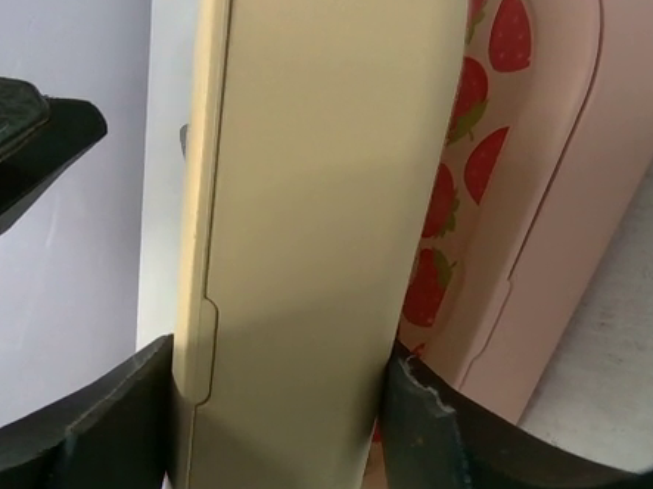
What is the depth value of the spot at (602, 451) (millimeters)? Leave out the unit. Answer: 171
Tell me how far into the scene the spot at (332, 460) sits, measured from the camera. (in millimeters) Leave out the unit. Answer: 123
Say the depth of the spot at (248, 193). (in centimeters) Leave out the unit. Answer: 10.2
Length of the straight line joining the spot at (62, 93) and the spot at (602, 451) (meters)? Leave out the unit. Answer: 0.620
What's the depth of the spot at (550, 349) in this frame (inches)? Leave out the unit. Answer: 7.0
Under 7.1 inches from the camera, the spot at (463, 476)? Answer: yep
